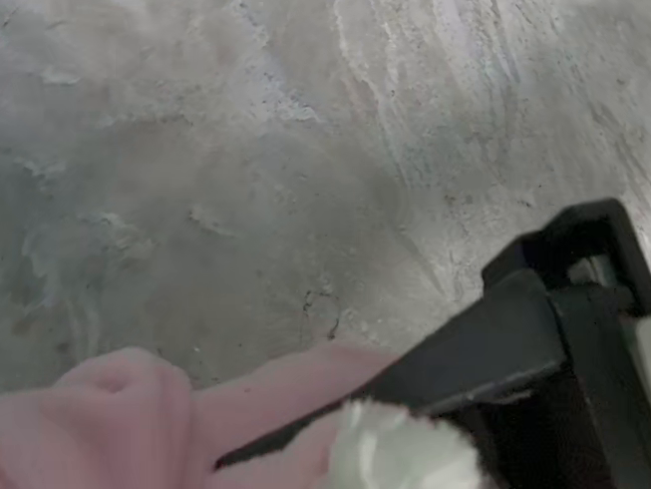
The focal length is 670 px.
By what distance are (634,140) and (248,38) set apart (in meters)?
0.275

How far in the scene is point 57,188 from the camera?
30.5 cm

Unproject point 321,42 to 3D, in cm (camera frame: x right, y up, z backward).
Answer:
(-0.1, 10.8, -37.7)

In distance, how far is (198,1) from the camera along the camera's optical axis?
356 mm

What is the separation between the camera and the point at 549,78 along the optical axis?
436 millimetres

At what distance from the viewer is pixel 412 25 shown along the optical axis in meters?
0.406

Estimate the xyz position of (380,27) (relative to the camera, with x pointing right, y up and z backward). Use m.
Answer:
(0.034, 0.123, -0.395)

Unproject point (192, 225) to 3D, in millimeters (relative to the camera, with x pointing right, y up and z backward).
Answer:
(-61, 10, -322)

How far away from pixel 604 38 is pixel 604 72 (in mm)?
30

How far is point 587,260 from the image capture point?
15.5 centimetres

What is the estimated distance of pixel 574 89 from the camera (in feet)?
1.452

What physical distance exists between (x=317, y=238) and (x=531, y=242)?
18.6 cm

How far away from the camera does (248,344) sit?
316 millimetres

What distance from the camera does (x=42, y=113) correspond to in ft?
1.020

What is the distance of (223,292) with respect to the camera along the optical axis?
31.8 cm
